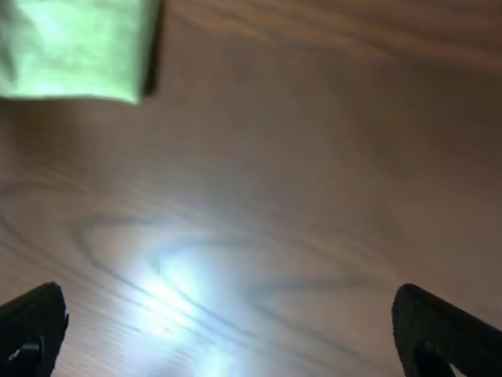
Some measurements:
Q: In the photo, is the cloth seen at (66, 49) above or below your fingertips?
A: above
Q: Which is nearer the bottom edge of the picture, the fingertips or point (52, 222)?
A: the fingertips
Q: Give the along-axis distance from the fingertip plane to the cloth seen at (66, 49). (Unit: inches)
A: about 10.1 in
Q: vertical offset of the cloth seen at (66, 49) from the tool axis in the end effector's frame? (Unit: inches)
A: up: 2.3 in
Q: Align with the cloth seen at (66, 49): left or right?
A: left
